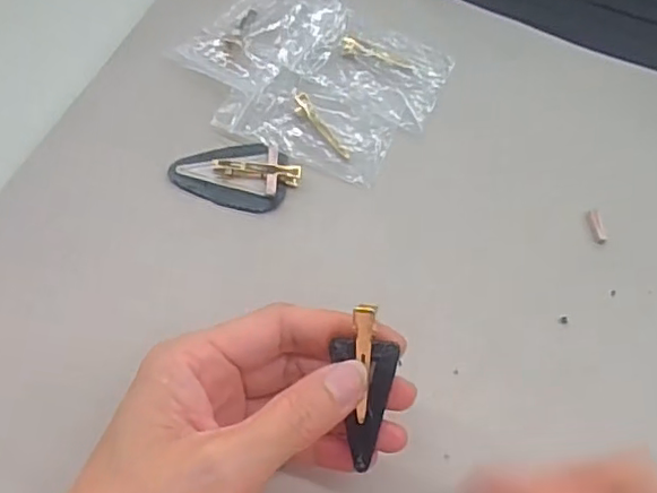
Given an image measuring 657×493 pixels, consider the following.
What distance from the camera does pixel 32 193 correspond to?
32.4cm

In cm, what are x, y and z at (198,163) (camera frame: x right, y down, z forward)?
(-6.7, -4.3, 34.1)

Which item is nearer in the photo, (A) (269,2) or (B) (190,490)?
(B) (190,490)

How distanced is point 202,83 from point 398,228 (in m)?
0.134

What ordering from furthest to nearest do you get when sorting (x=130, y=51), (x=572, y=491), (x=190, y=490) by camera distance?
(x=130, y=51) > (x=572, y=491) > (x=190, y=490)

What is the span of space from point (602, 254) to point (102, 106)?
10.64 inches

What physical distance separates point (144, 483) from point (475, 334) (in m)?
0.170

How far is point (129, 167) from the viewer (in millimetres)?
337

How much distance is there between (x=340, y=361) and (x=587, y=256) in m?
0.158

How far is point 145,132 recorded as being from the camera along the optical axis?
34.6 centimetres

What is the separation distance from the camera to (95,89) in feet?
1.169

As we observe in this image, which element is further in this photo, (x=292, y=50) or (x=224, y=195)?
(x=292, y=50)

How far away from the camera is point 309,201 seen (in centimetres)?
33.7

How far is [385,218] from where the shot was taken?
0.335 m

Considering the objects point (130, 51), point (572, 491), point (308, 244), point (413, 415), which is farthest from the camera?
point (130, 51)

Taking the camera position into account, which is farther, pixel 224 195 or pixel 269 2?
pixel 269 2

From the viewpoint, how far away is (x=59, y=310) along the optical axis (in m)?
0.302

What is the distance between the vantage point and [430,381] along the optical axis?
0.976 ft

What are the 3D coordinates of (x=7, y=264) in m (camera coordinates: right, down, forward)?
(-0.148, 0.008, 0.308)

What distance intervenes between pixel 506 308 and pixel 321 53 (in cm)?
17.4

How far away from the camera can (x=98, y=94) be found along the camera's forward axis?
1.162 feet

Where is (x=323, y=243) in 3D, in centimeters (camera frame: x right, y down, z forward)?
(-0.2, -0.1, 32.7)

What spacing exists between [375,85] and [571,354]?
17.6cm
